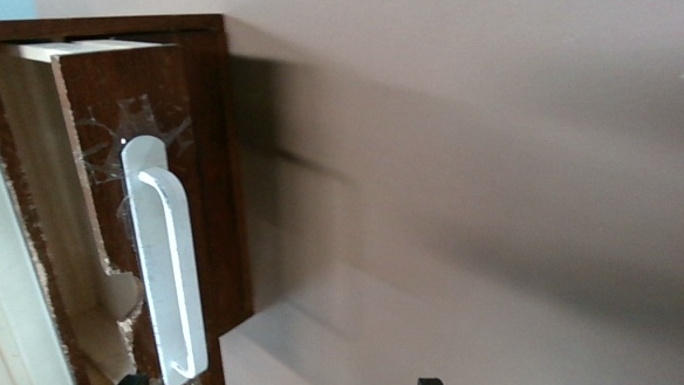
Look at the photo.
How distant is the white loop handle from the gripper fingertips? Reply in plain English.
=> Measured from the fingertips, the white loop handle is 19.5 centimetres away.
